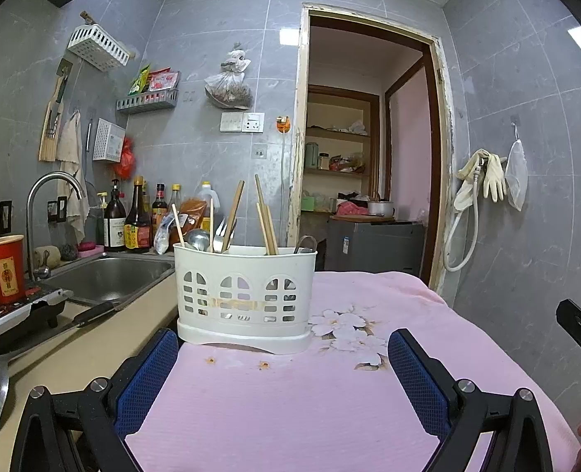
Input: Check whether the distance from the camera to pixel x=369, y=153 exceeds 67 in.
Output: yes
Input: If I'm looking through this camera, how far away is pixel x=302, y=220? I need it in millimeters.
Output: About 2334 mm from the camera.
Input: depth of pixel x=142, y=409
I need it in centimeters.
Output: Approximately 6.3 cm.
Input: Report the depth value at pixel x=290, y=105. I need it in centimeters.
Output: Pixel x=290, y=105 sits about 93.1 cm away.
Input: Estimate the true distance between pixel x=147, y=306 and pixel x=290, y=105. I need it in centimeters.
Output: About 89.1 cm.
